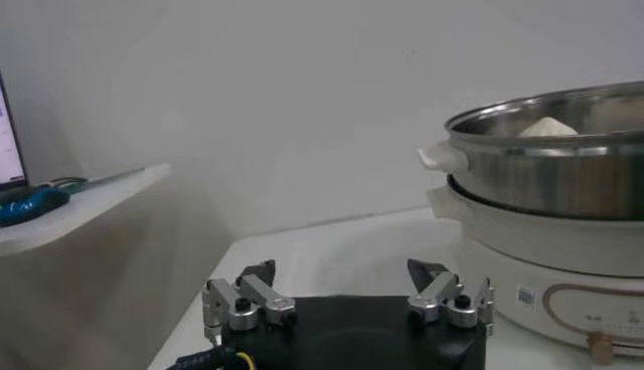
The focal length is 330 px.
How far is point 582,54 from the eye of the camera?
0.62 meters

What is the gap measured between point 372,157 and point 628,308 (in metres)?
0.48

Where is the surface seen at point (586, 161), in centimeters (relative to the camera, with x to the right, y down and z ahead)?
(20.3, -2.1, 25.5)

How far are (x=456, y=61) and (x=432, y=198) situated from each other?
0.36 meters

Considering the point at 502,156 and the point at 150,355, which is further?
the point at 150,355

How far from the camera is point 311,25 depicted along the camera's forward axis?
0.63 meters

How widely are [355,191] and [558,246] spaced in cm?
45.9

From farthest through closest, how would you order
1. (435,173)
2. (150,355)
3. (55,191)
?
(150,355) > (435,173) > (55,191)

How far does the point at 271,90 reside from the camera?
664 millimetres

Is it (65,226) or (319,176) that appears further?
(319,176)

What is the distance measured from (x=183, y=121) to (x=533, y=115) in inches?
24.97

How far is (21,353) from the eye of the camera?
878 millimetres

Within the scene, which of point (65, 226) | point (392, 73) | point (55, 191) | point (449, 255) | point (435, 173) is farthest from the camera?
point (435, 173)

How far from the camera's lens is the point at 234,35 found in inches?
24.96

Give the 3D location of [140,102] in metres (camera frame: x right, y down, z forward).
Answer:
(-0.380, -0.177, 0.674)

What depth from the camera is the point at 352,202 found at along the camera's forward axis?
0.74 meters

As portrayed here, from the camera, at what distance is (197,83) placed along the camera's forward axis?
0.66m

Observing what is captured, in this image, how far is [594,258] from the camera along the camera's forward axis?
0.28 m

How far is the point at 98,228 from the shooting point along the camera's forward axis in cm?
76.2

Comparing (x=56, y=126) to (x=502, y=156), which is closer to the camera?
(x=502, y=156)

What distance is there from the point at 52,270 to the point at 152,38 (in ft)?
2.02

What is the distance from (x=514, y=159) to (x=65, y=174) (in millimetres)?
857

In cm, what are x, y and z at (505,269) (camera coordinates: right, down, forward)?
(18.9, 8.5, 34.3)
